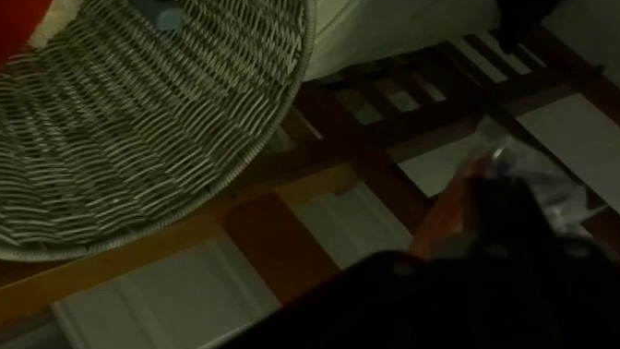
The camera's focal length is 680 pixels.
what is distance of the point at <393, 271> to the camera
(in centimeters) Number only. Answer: 11.7
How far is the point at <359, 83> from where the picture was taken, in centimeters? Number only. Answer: 118.6
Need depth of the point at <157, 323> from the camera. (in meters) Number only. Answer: 1.246
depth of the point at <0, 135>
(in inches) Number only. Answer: 20.4
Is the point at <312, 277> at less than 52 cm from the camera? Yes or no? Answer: no
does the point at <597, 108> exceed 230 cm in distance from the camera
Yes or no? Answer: no
